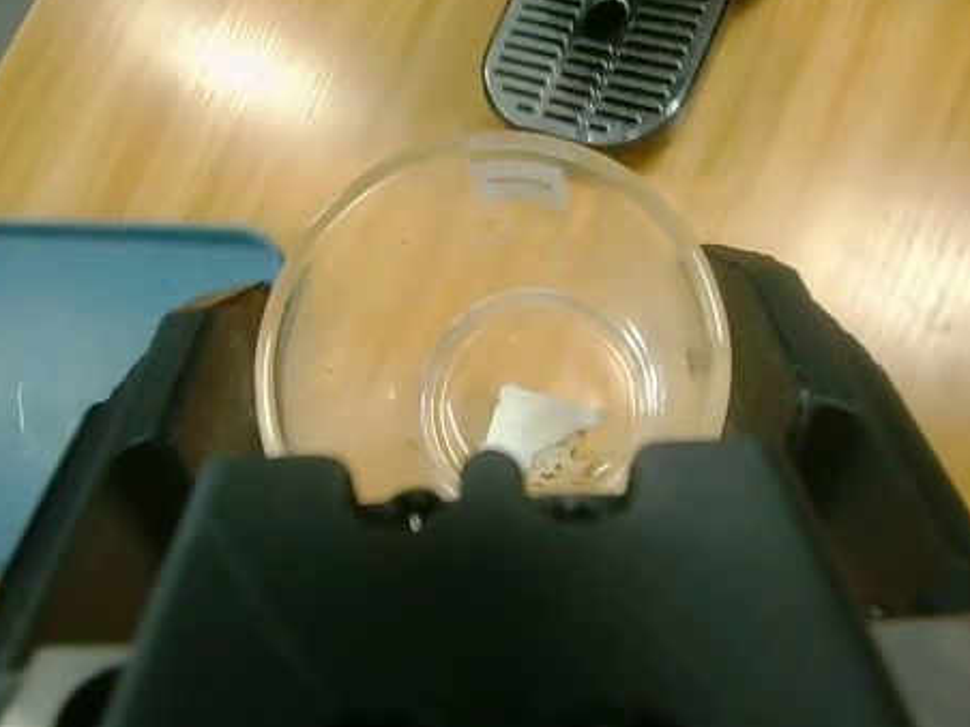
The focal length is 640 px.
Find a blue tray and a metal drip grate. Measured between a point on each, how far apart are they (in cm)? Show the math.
Blue tray: at (28, 320), depth ~ 32.6 cm
Metal drip grate: at (595, 52), depth ~ 24.7 cm
Gap in the image plane ~ 29.6 cm
Depth gap = 32.6 - 24.7 = 7.9 cm
Straight-line distance = sqrt(gap in the image plane**2 + depth gap**2) = sqrt(29.6**2 + 7.9**2) = 30.6 cm
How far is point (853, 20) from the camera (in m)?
0.246
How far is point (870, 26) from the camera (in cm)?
24.3
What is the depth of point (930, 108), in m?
0.231
